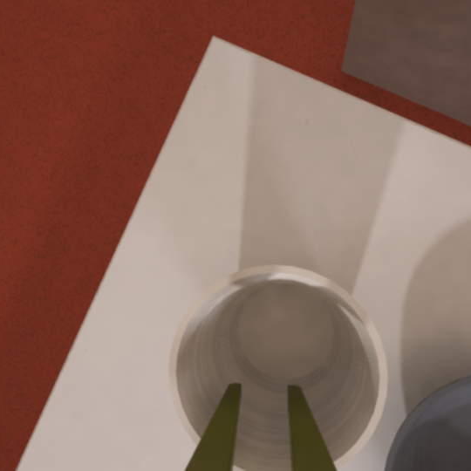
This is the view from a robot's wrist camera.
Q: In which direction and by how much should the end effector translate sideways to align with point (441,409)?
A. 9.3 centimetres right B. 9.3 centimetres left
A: A.
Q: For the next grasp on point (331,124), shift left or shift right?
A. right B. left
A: A.
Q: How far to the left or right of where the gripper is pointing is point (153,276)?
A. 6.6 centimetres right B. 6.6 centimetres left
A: B.
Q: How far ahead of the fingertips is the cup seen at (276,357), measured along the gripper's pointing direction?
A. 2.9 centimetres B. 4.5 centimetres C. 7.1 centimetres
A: B.
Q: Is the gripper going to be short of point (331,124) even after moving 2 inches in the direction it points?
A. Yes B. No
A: A.
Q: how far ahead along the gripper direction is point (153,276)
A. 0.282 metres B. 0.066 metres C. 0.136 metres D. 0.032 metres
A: B.
